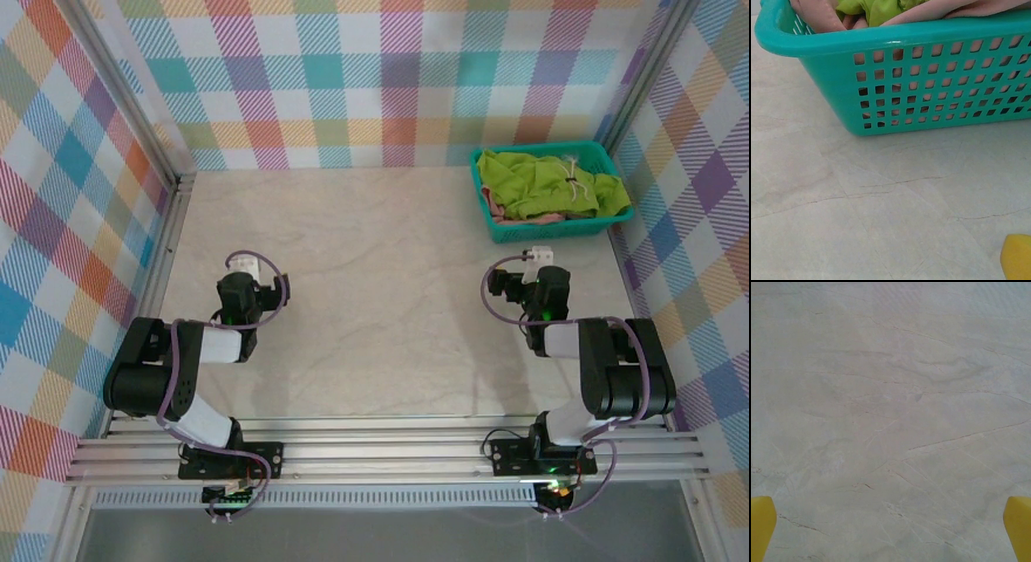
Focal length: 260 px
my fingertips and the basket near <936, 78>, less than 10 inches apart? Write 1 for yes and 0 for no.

1

